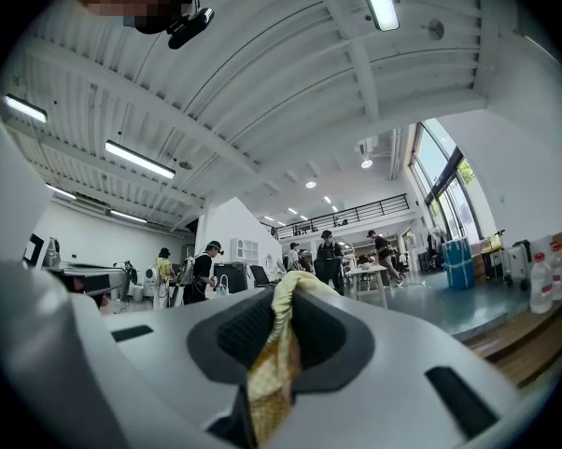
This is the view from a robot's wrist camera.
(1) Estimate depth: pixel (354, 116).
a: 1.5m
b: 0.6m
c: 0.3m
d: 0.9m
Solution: a
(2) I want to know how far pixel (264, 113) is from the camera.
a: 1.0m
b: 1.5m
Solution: b
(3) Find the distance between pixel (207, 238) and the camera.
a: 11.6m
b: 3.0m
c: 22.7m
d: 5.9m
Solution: b
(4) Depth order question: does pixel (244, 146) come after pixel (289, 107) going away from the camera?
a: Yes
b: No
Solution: a
